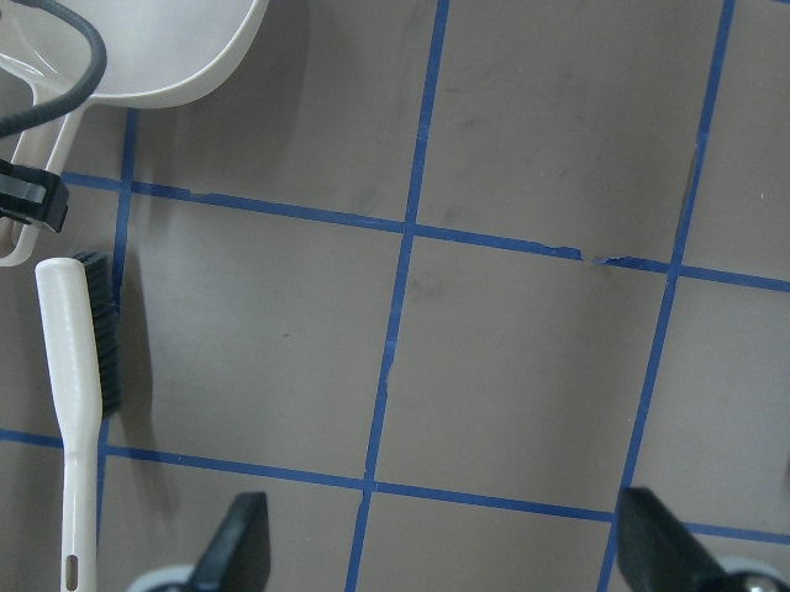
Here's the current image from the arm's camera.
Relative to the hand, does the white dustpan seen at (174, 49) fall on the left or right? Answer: Left.
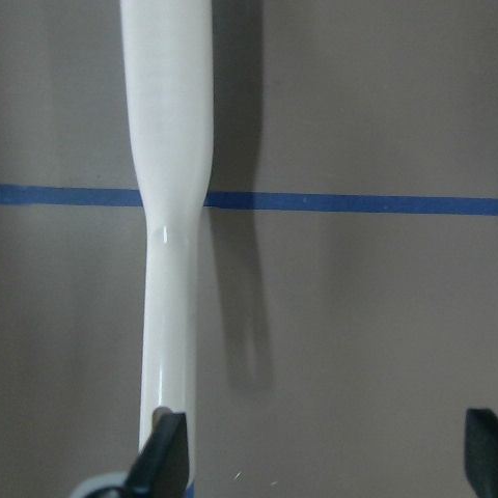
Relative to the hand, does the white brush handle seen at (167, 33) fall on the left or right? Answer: Left.
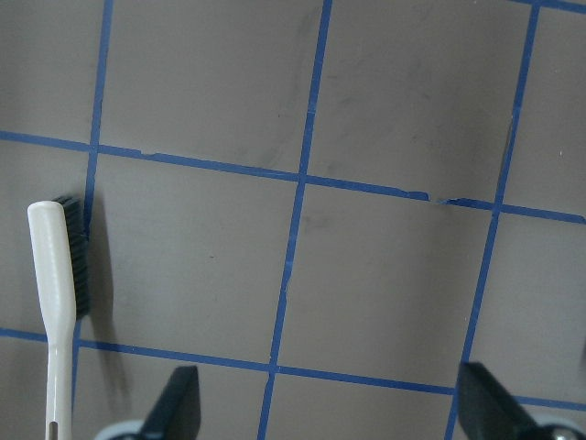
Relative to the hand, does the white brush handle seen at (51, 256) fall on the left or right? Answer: Left.
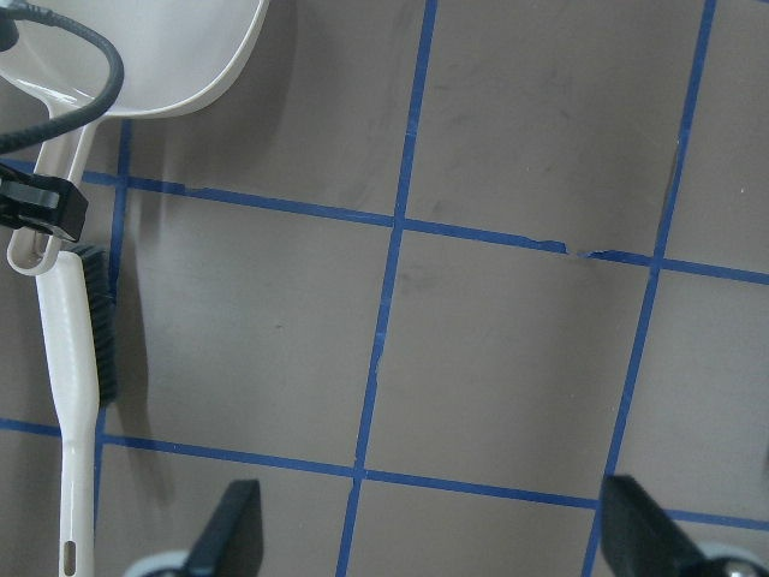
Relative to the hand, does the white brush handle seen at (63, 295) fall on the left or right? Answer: Left.
